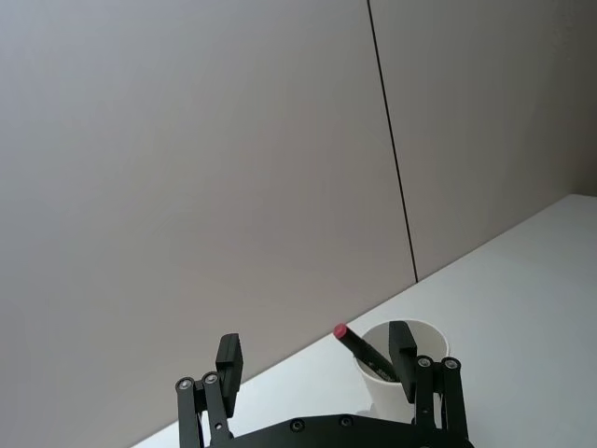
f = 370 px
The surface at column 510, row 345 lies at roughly 46.1 cm from the camera.
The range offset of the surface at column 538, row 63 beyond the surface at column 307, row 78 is 17.8 cm.
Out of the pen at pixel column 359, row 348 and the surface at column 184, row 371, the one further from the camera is the surface at column 184, row 371.
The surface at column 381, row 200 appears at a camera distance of 59.6 cm.
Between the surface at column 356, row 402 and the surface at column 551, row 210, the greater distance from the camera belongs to the surface at column 551, row 210.
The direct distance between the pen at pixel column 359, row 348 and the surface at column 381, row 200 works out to 31.7 cm.
